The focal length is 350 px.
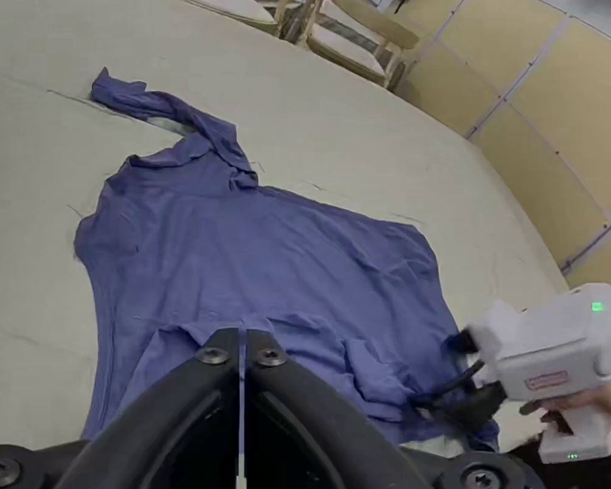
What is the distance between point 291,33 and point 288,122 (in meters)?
1.328

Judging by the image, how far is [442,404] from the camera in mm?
339

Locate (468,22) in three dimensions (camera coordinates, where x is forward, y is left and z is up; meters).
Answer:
(2.018, -1.266, 1.520)

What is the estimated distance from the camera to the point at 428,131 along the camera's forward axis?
116.7 centimetres

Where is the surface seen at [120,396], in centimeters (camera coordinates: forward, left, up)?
(24.6, 14.5, -13.3)

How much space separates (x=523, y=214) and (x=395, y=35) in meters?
0.943

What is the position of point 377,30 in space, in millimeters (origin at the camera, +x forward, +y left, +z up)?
(1317, -349, 917)

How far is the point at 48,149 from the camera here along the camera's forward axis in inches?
12.79

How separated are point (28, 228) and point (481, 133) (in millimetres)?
2164

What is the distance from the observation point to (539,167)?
1505 millimetres

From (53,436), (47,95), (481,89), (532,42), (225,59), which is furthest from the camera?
(481,89)

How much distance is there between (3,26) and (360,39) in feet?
6.585

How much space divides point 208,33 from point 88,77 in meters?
0.444

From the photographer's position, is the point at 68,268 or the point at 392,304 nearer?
the point at 68,268

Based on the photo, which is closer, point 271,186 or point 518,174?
point 271,186

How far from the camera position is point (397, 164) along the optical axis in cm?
81.2

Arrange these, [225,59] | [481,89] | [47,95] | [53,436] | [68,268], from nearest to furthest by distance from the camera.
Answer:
1. [53,436]
2. [68,268]
3. [47,95]
4. [225,59]
5. [481,89]

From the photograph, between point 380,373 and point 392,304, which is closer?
point 380,373

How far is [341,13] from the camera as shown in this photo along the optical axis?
2.017 m

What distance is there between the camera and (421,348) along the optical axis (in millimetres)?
472

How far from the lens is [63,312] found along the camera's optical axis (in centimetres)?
25.4

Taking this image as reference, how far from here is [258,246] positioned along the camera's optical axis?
0.425 metres

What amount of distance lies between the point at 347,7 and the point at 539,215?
4.355 ft
